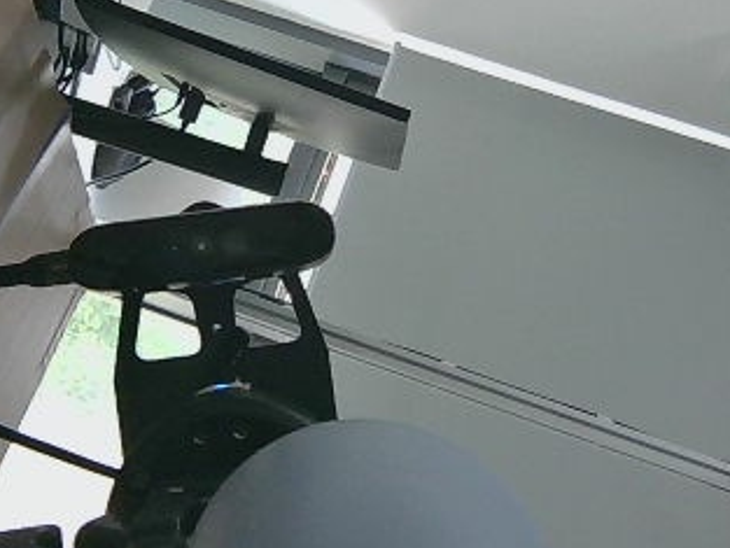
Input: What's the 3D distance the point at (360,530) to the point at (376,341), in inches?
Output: 47.2 in
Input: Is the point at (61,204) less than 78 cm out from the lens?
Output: No
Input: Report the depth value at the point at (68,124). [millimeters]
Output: 1130 mm
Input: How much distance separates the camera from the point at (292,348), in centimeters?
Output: 37.7 cm
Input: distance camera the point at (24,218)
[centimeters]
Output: 110.9 cm
